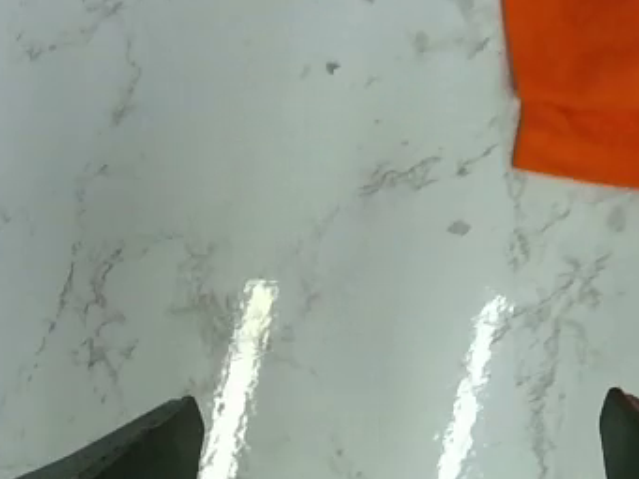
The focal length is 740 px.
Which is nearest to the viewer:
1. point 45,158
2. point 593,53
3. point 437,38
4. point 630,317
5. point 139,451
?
point 139,451

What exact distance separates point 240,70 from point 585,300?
19.6 centimetres

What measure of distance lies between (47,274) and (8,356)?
31 mm

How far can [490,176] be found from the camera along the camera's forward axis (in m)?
0.325

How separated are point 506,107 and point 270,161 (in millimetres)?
112

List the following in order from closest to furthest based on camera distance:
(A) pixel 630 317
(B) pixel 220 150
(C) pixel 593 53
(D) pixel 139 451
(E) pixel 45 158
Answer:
(D) pixel 139 451
(E) pixel 45 158
(B) pixel 220 150
(C) pixel 593 53
(A) pixel 630 317

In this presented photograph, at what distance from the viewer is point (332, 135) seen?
298mm

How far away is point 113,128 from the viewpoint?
0.879ft

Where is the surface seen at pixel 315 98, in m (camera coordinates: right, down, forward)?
(-0.001, -0.054, 0.294)

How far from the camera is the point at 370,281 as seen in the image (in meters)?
0.306

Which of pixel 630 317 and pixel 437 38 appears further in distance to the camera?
pixel 630 317

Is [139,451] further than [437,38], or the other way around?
[437,38]

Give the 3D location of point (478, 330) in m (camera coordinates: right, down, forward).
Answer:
(0.073, 0.041, 0.328)

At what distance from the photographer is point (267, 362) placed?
29.2cm

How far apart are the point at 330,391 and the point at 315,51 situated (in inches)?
5.33

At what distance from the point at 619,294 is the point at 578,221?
0.155ft

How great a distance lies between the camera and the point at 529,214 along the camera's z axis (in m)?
0.334

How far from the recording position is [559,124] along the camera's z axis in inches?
13.16

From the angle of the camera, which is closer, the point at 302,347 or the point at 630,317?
the point at 302,347

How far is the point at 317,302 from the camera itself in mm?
298

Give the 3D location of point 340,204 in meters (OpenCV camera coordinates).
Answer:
(0.009, -0.013, 0.300)

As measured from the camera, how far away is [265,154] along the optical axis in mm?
288

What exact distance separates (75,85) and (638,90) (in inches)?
9.52
